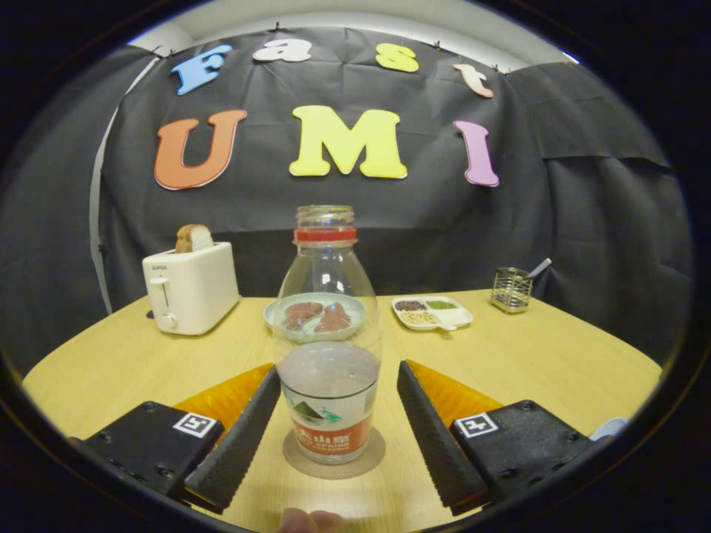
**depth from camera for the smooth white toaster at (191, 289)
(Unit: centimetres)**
Roughly 34.3 cm

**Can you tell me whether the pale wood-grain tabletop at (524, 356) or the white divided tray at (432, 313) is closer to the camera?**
The pale wood-grain tabletop

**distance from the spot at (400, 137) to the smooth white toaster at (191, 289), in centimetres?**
Roughly 69.9 cm

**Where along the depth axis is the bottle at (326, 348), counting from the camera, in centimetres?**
Roughly 10.7 cm

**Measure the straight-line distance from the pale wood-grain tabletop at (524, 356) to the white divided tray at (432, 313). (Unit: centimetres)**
Roughly 21.6 cm

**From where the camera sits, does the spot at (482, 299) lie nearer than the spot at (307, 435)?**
No

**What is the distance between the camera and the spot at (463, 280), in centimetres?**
Roughly 73.7 cm

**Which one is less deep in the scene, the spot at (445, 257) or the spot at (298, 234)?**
The spot at (298, 234)

